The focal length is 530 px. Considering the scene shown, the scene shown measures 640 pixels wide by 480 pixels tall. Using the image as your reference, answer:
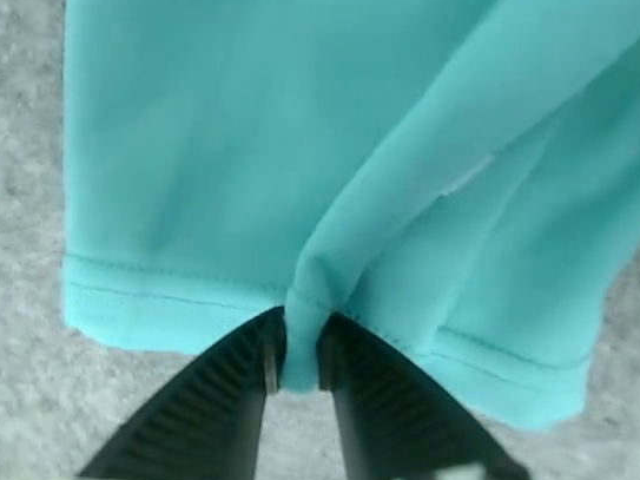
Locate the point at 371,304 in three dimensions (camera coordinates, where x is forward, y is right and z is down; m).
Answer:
(0.130, 0.013, 0.016)

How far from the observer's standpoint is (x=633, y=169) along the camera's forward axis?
11.3 cm

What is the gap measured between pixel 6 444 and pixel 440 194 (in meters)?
0.17

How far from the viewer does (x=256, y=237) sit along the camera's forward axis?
0.429 ft

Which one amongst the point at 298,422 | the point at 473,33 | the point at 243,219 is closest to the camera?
the point at 473,33

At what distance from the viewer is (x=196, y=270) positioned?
5.29 inches

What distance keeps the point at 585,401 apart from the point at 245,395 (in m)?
0.10

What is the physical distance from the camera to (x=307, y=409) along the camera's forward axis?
160 millimetres

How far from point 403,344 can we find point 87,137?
0.09 m

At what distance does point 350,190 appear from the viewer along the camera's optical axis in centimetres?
12.0

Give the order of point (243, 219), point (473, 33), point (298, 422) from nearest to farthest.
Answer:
point (473, 33) < point (243, 219) < point (298, 422)

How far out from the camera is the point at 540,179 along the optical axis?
11.8cm

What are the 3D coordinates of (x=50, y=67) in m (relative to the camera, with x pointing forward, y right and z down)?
(0.134, -0.067, -0.043)

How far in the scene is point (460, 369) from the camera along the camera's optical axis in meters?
0.13

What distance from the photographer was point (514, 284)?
0.411ft

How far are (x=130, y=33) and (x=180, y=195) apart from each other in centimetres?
3.7

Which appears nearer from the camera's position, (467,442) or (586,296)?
(467,442)

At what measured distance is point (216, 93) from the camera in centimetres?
12.0

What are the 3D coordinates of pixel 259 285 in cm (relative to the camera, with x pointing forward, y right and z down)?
(13.4, -1.5, 1.2)

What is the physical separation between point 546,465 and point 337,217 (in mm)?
100

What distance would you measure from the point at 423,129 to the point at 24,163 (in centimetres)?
10.6

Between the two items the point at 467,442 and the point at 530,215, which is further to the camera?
the point at 530,215

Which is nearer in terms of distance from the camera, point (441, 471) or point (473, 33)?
point (441, 471)
